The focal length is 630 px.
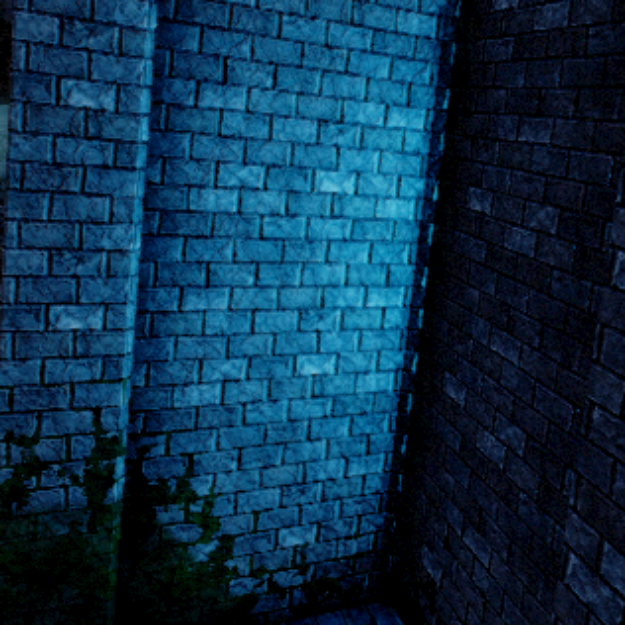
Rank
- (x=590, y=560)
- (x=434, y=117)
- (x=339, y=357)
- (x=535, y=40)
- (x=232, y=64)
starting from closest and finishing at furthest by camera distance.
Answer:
(x=590, y=560)
(x=535, y=40)
(x=232, y=64)
(x=434, y=117)
(x=339, y=357)

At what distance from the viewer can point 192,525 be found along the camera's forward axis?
562cm

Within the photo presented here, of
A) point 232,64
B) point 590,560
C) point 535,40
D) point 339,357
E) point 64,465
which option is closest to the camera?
point 590,560

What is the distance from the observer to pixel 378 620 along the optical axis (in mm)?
6346

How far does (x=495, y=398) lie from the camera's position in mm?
4746

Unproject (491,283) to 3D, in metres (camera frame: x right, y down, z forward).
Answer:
(1.35, -0.23, 4.71)

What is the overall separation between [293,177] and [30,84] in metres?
1.94

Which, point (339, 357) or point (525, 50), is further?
point (339, 357)

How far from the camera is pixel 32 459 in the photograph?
4.71 m

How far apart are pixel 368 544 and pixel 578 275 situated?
3534mm

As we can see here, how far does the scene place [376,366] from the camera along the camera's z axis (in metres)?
5.72

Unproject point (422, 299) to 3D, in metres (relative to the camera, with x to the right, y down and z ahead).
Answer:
(0.98, -0.14, 5.60)

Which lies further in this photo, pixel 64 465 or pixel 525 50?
pixel 64 465

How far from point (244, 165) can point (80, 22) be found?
1.49 metres

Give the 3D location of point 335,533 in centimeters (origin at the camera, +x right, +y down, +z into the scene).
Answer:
(23, 189, 612)

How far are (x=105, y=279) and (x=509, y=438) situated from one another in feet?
9.86

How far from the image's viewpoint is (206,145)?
4628 mm

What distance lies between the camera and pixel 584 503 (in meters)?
3.25

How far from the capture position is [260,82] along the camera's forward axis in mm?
4588

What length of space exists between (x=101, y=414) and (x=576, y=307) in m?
3.29

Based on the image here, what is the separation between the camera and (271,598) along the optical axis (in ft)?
20.0

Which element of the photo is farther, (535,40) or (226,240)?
(226,240)

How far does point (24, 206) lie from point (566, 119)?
352 centimetres
